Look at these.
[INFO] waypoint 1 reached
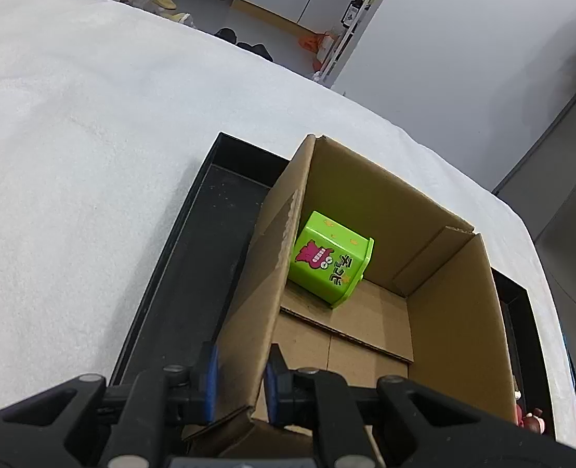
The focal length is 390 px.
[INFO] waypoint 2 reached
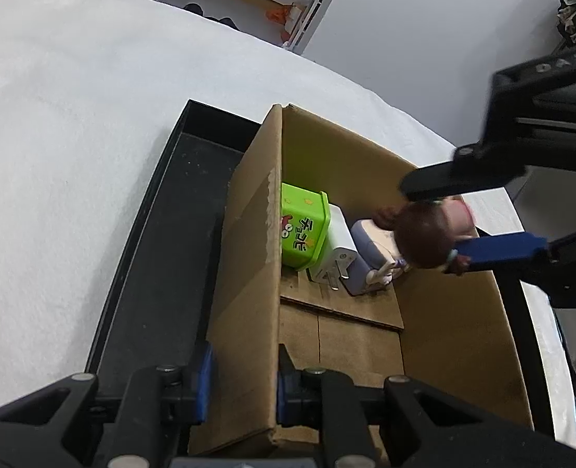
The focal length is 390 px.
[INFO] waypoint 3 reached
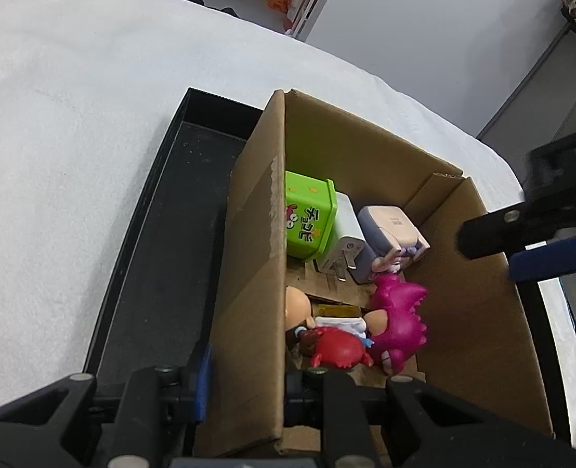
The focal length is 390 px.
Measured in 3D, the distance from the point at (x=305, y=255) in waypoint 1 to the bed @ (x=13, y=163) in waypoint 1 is 24 cm.
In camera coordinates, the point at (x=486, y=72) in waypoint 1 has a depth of 134 cm.
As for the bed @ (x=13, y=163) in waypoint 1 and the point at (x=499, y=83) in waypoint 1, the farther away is the point at (x=499, y=83) in waypoint 1.
